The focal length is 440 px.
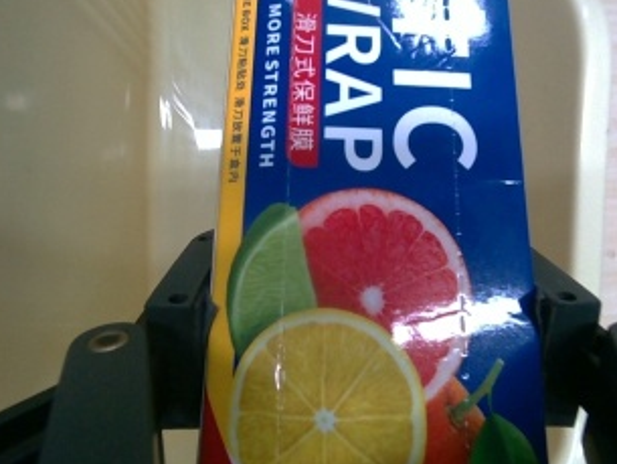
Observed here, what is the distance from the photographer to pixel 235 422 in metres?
0.070

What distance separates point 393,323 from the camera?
0.239 ft

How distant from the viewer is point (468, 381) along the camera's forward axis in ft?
0.235

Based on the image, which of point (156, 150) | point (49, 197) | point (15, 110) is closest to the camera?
point (15, 110)

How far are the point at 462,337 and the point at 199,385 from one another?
46 millimetres

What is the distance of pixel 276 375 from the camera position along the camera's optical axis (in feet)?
0.232

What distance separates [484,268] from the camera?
7.6 centimetres

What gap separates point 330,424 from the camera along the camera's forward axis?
0.227 feet

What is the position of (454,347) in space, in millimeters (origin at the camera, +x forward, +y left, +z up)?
(72, -24, -19)

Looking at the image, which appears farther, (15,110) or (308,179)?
(15,110)

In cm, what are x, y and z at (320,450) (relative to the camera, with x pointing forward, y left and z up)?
(6.8, -0.2, -3.4)

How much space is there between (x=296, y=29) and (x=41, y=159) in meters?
0.091

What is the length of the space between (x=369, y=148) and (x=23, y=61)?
102 millimetres

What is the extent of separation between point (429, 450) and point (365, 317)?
23mm

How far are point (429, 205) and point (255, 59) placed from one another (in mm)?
42

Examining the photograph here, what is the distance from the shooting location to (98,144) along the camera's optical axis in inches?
6.92

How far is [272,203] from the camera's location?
77mm

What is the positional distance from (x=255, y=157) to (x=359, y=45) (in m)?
0.030

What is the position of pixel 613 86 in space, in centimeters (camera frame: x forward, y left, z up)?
(28.8, -20.3, 9.7)

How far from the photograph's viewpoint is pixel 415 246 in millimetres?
75

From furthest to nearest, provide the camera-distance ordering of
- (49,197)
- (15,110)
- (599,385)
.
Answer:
1. (49,197)
2. (15,110)
3. (599,385)

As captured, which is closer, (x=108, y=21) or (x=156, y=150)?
(x=108, y=21)

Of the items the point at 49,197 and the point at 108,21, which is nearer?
the point at 49,197
